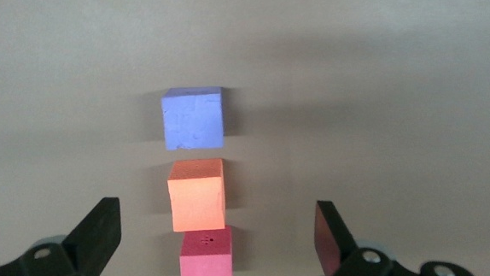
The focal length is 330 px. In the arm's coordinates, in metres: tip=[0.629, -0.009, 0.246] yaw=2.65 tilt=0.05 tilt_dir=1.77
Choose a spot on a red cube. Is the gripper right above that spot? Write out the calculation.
Red cube: at (206, 262)
Spot straight below the gripper: (223, 128)
Gap right in the image: about -0.024 m
Gap up in the image: about -0.160 m
Image right, in the arm's axes = (cos(yaw), sin(yaw)) = (cos(2.65), sin(2.65)) = (-0.882, 0.472)
Image up, in the arm's axes = (-sin(yaw), cos(yaw)) = (-0.472, -0.882)
Move = gap right * image right + gap up * image up = -0.024 * (-0.882, 0.472) + (-0.160) * (-0.472, -0.882) = (0.097, 0.130) m
Target = tip + move = (0.629, -0.009) + (0.097, 0.130) = (0.726, 0.121) m
Length of the move = sqrt(0.097^2 + 0.130^2) = 0.162 m
Lined up (within 0.02 m)? 0.162 >= 0.02, so no
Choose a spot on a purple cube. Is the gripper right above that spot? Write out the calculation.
Purple cube: at (191, 119)
Spot straight below the gripper: (223, 128)
Gap right in the image: about -0.033 m
Gap up in the image: about 0.012 m
Image right, in the arm's axes = (cos(yaw), sin(yaw)) = (cos(2.65), sin(2.65)) = (-0.882, 0.472)
Image up, in the arm's axes = (-sin(yaw), cos(yaw)) = (-0.472, -0.882)
Move = gap right * image right + gap up * image up = -0.033 * (-0.882, 0.472) + 0.012 * (-0.472, -0.882) = (0.023, -0.026) m
Target = tip + move = (0.629, -0.009) + (0.023, -0.026) = (0.652, -0.035) m
Length of the move = sqrt(0.023^2 + (-0.026)^2) = 0.035 m
Lined up (within 0.02 m)? 0.035 >= 0.02, so no
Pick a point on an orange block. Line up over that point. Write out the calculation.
Orange block: at (196, 194)
Spot straight below the gripper: (223, 128)
Gap right in the image: about -0.031 m
Gap up in the image: about -0.073 m
Image right, in the arm's axes = (cos(yaw), sin(yaw)) = (cos(2.65), sin(2.65)) = (-0.882, 0.472)
Image up, in the arm's axes = (-sin(yaw), cos(yaw)) = (-0.472, -0.882)
Move = gap right * image right + gap up * image up = -0.031 * (-0.882, 0.472) + (-0.073) * (-0.472, -0.882) = (0.062, 0.050) m
Target = tip + move = (0.629, -0.009) + (0.062, 0.050) = (0.691, 0.041) m
Length of the move = sqrt(0.062^2 + 0.050^2) = 0.080 m
Lined up to begin with (within 0.02 m)? 0.080 >= 0.02, so no
